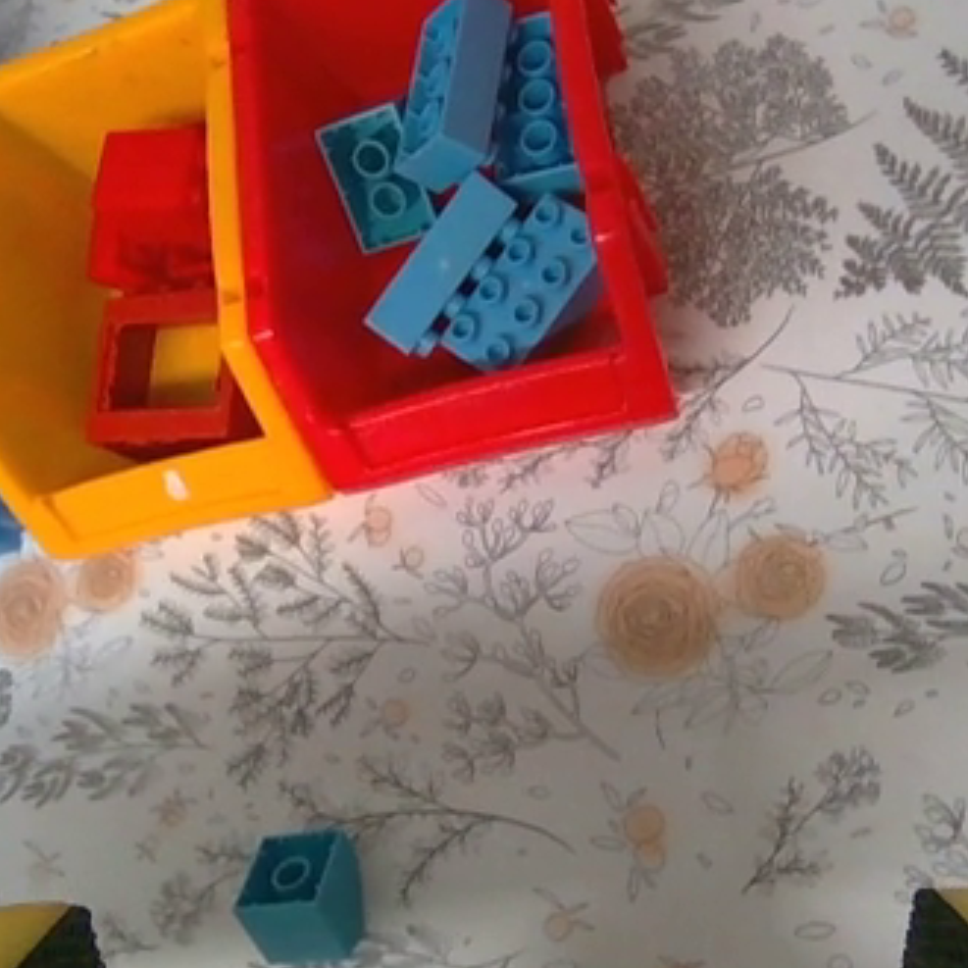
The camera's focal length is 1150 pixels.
Pulling the red lego seen at (x=148, y=245) to centre it in the picture: is the leading edge its left or right side?
Answer:
Right.
Which way could the red lego seen at (x=148, y=245) slide in the image and risk hitting the long blue lego seen at (x=404, y=319), right or left?
Answer:
Right.
